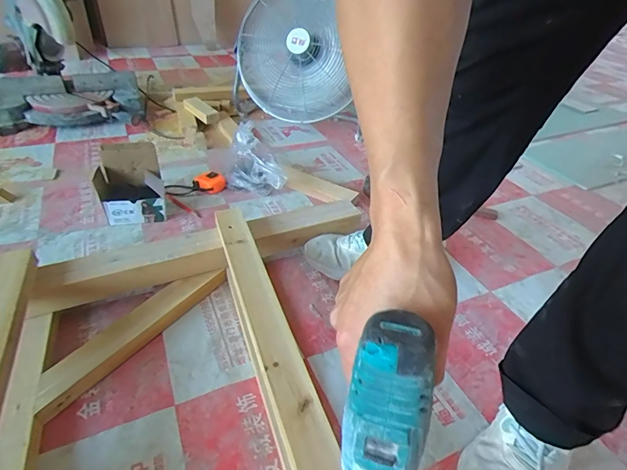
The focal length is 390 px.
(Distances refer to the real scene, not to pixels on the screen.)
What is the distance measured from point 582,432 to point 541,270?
457 mm

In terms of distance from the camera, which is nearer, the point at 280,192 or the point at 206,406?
the point at 206,406

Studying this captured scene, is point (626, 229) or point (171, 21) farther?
point (171, 21)

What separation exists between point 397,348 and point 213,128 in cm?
121.4

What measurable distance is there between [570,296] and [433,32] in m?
0.368

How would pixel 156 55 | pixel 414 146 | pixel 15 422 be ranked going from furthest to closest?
pixel 156 55 > pixel 15 422 > pixel 414 146

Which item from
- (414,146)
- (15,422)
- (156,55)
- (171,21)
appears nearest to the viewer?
(414,146)

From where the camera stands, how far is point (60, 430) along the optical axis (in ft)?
1.708

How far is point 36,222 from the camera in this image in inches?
33.49

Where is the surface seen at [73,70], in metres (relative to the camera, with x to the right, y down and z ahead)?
(-0.919, -0.630, 1.480)

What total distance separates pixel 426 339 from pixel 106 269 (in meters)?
0.603

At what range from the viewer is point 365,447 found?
9.01 inches

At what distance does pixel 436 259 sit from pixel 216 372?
0.469 meters

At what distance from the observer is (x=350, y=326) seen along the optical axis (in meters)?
0.268

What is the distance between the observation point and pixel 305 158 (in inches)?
46.99

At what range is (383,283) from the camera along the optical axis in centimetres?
26.0

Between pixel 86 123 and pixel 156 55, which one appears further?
pixel 156 55

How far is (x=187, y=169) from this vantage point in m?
1.085

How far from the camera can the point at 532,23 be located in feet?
1.471

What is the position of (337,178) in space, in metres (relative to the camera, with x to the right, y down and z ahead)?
(0.069, -0.163, 1.121)

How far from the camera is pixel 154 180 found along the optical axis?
0.917 m

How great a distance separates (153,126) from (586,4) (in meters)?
1.187

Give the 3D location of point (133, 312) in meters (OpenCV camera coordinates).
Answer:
(-0.299, 0.128, 0.643)
